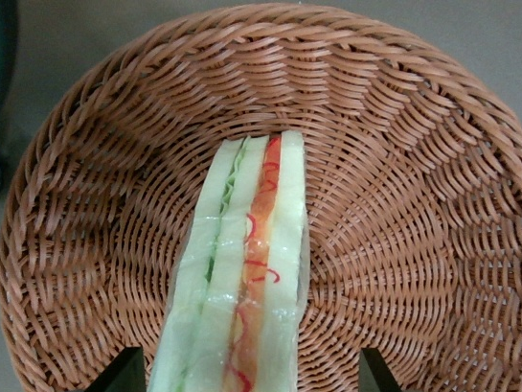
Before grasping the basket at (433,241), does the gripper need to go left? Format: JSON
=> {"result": false}
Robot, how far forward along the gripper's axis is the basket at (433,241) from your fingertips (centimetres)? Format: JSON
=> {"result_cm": 6.3}
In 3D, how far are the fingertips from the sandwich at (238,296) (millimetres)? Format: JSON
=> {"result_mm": 36}
